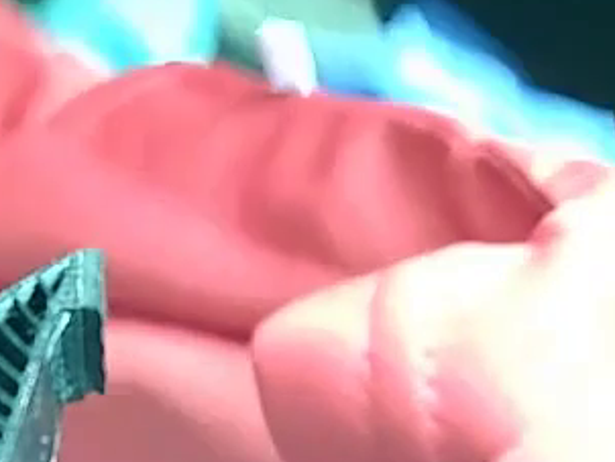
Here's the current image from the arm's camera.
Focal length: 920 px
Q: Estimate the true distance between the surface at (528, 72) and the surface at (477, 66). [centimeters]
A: 2.4 centimeters
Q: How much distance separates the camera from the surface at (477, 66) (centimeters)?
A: 38.1 centimeters
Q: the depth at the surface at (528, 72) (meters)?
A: 0.391 meters
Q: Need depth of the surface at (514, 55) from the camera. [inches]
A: 15.3 inches
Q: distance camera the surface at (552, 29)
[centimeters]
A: 39.5 centimeters
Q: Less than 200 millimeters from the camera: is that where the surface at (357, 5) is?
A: no
